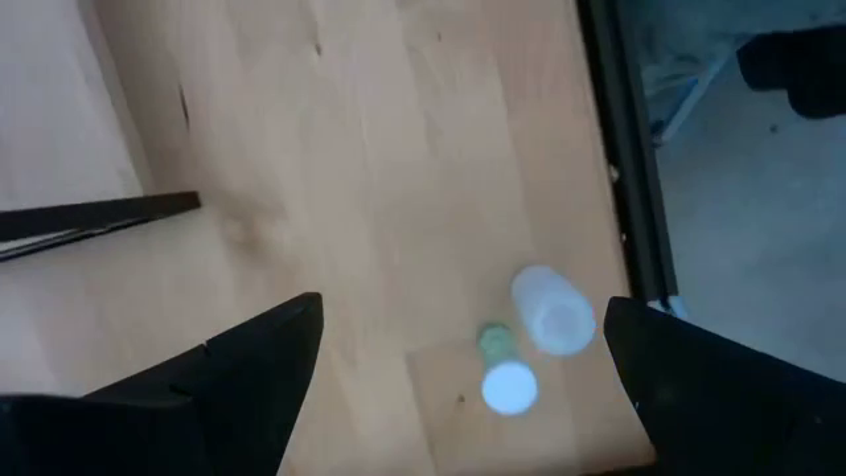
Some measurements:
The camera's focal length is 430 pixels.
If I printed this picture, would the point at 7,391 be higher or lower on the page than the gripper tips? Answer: lower
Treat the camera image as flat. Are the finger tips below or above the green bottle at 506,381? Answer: above
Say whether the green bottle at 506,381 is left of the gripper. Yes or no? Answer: no
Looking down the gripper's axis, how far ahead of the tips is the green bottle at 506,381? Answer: roughly 3.0 in
